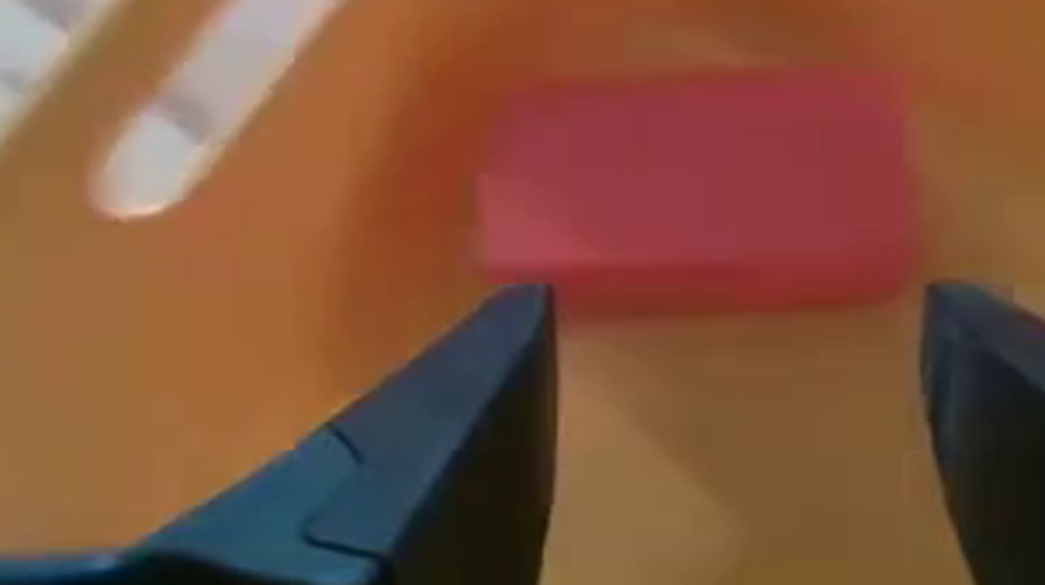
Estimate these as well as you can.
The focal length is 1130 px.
Planning a pinch grasp on the red block: how wide is it (metres)?
=> That'd be about 0.032 m.
Actual length of the red block, please. In metres, please.
=> I make the red block about 0.059 m.
How far is the red block from me, looking through this camera (metres)?
=> Close to 0.156 m.
